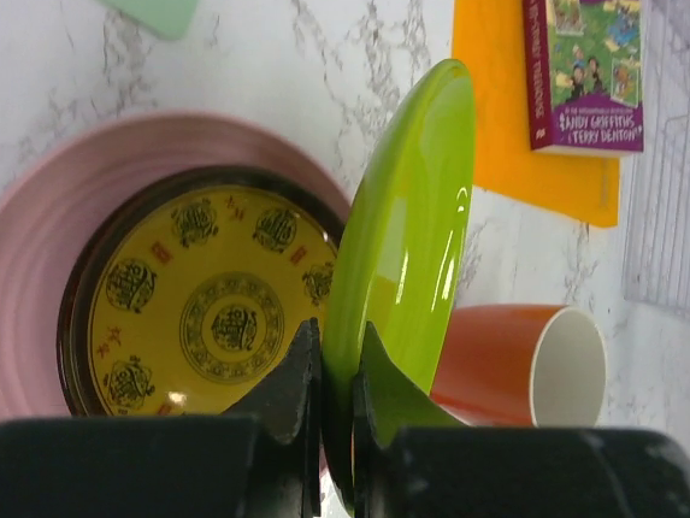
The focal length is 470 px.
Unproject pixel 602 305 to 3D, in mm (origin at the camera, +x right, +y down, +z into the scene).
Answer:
(270, 49, 490)

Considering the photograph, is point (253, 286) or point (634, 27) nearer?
point (253, 286)

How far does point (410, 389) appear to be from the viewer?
0.293 ft

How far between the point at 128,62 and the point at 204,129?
0.050 meters

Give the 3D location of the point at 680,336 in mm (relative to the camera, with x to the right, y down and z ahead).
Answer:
(446, 103, 616)

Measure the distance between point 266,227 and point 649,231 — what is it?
1.695 ft

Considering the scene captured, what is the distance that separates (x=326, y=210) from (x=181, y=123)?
0.282ft

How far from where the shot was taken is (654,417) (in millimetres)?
562

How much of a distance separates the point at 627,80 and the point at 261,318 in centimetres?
42.0

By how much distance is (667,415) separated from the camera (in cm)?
58.5

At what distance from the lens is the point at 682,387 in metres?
0.616

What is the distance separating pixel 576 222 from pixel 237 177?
0.363 meters

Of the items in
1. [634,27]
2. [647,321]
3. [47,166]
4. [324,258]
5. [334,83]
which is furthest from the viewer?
[647,321]

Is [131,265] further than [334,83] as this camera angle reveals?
No

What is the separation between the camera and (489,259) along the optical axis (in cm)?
38.0

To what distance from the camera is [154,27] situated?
231mm

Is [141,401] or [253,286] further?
[253,286]

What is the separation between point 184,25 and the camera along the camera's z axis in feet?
0.788

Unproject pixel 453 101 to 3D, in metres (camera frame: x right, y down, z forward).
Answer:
(0.039, -0.056, 0.171)

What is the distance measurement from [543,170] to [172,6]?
1.079 ft

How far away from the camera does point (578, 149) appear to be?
0.418m

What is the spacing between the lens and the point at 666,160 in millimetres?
596

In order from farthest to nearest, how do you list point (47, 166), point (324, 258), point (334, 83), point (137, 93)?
point (334, 83), point (324, 258), point (137, 93), point (47, 166)
